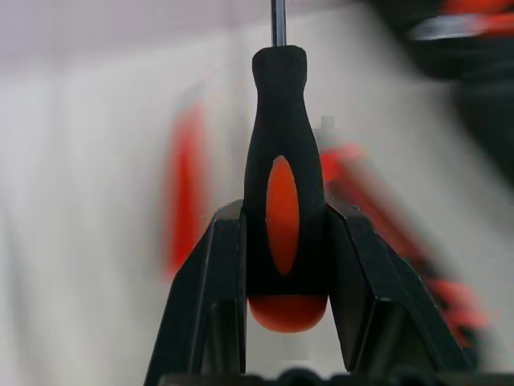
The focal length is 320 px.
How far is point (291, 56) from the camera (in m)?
0.092
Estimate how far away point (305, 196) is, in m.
0.078
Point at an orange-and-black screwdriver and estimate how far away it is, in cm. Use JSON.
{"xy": [283, 201], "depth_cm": 7.8}
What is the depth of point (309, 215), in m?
0.078
